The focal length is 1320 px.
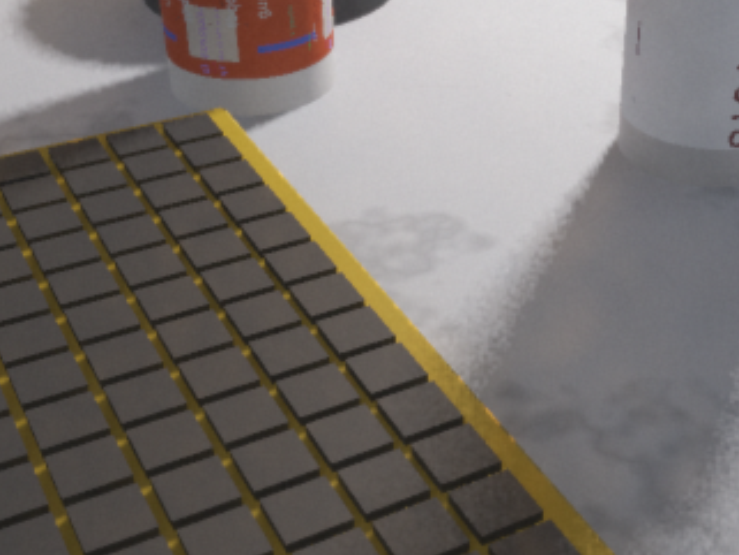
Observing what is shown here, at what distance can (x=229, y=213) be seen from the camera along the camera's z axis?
0.41 m

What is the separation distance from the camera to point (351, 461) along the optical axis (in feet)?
1.04

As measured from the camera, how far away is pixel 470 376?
0.37m

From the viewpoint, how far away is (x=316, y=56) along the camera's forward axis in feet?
1.65

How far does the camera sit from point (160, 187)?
1.399ft

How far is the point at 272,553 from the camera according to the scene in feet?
0.96
